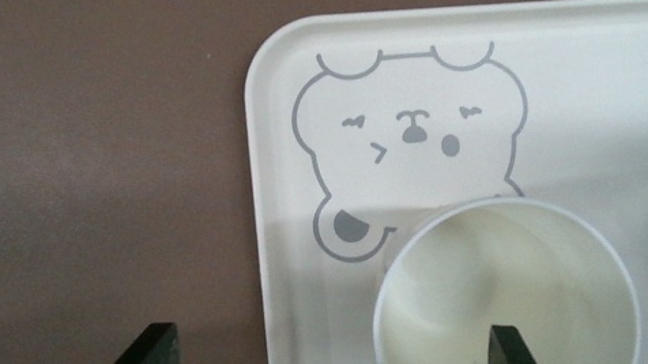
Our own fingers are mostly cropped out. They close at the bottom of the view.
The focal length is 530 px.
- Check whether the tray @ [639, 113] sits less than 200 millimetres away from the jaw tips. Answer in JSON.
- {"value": true}
